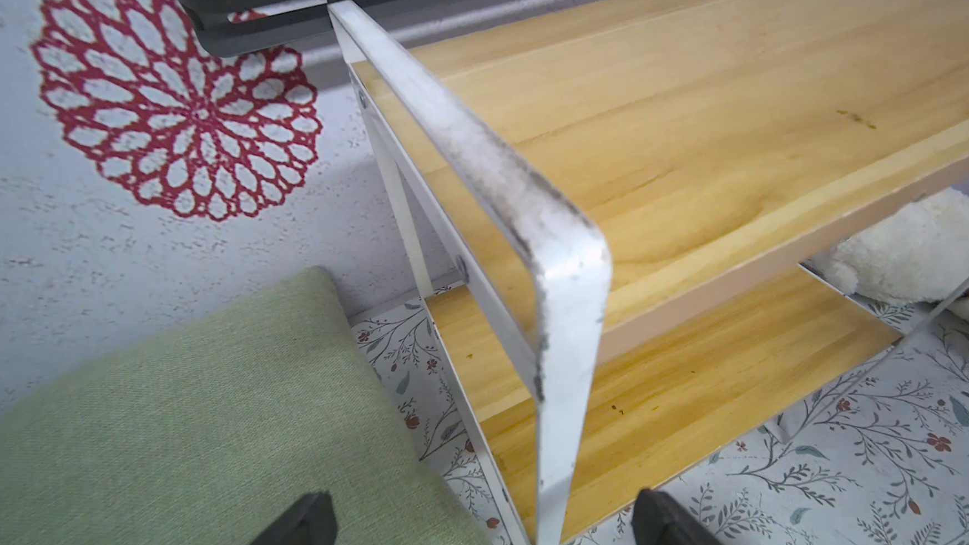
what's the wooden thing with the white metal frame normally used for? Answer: holding or storing things
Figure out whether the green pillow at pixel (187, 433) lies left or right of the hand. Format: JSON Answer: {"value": "left"}
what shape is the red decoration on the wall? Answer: it's round, like a flower with layers of petals.
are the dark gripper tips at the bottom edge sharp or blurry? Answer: blurry, out of focus
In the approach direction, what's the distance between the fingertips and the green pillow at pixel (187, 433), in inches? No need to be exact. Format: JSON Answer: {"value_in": 6}
